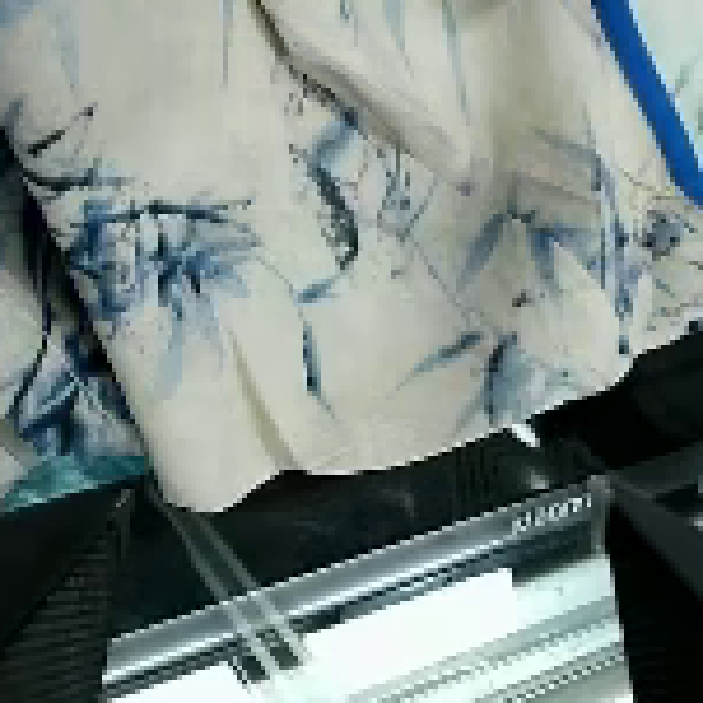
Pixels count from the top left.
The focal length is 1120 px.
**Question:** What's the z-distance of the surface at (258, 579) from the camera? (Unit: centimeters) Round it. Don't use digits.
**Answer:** Twenty-nine centimetres.

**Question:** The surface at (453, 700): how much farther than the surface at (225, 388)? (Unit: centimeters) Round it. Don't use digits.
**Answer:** Seven centimetres.

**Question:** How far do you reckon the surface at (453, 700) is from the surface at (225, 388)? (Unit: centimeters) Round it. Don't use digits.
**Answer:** Thirteen centimetres.

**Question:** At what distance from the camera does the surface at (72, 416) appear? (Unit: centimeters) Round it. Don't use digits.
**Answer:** Twenty-four centimetres.

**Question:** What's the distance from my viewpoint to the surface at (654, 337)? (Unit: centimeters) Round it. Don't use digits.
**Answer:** Thirty-two centimetres.

